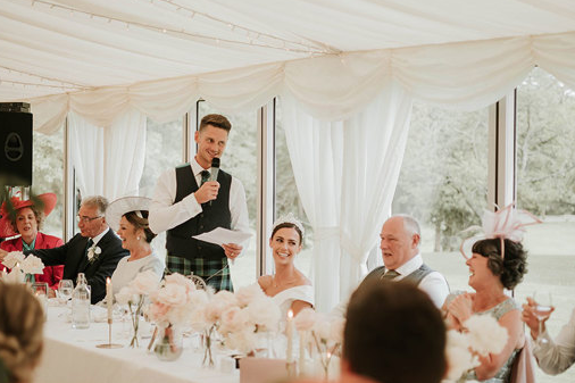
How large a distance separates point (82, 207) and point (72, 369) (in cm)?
221

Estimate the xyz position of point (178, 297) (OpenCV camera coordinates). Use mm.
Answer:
(-419, 408, 3140)

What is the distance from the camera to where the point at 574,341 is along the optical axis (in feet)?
10.5

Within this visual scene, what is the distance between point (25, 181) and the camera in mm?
631

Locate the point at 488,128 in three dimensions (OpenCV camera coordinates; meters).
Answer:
(1.32, -0.41, 5.34)

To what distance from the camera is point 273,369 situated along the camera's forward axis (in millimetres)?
2783

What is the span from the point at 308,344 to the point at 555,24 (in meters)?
2.43

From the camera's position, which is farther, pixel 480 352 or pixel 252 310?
pixel 252 310

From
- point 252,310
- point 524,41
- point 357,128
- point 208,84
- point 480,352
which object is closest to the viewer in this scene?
point 480,352

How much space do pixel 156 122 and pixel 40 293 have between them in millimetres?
3156

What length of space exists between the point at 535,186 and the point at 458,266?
0.89m

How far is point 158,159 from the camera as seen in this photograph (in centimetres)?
831

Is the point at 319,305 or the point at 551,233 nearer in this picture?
the point at 551,233

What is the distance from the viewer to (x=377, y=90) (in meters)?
5.35

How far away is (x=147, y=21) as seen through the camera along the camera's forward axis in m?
5.24

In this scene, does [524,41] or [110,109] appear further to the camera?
[110,109]

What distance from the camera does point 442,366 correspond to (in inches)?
47.1

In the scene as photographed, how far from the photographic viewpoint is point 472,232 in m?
5.71

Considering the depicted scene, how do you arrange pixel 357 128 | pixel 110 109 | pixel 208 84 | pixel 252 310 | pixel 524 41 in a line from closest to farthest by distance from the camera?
pixel 252 310
pixel 524 41
pixel 357 128
pixel 208 84
pixel 110 109

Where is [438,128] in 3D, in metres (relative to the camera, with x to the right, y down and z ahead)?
(1.06, -0.44, 5.72)

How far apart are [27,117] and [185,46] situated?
6.65 ft

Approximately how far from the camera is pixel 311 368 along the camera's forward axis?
283cm

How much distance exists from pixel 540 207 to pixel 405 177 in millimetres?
1094
